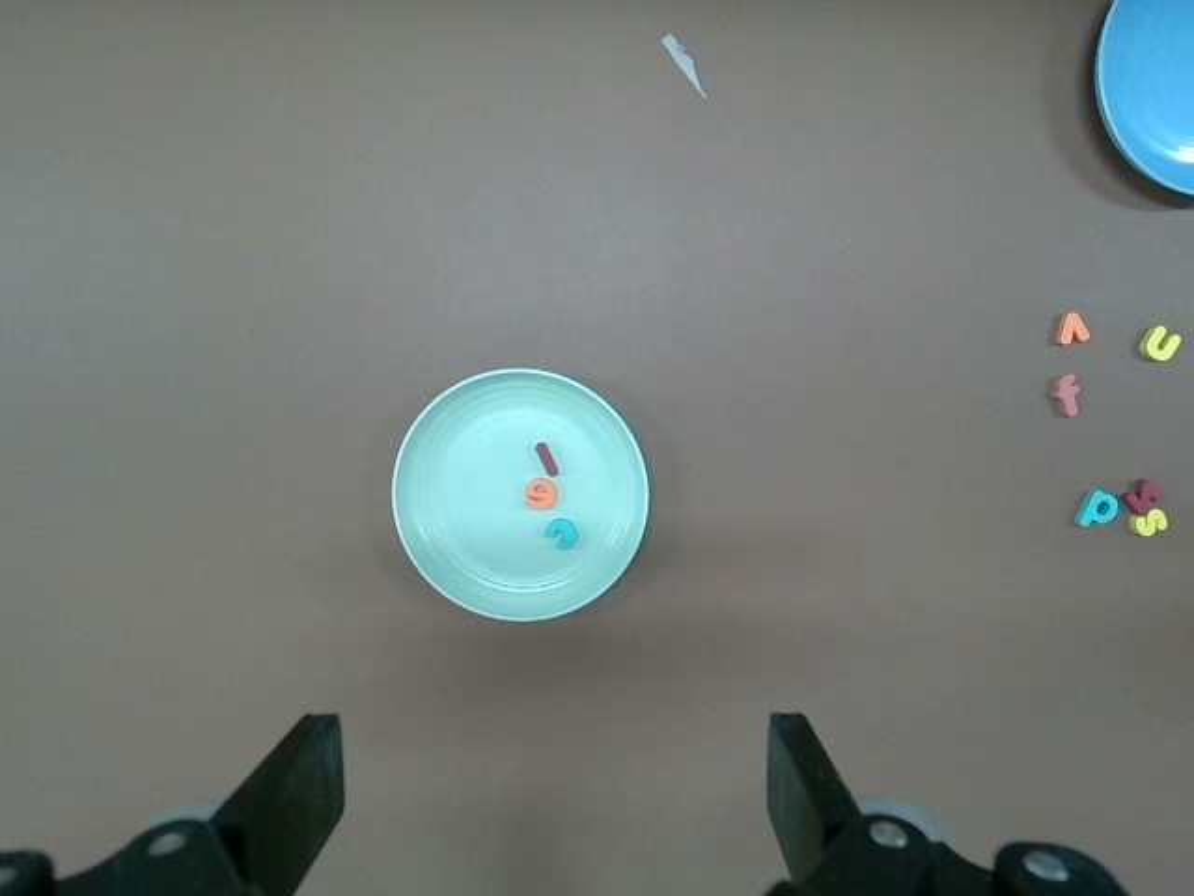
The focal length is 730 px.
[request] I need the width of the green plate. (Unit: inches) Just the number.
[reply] 7.7
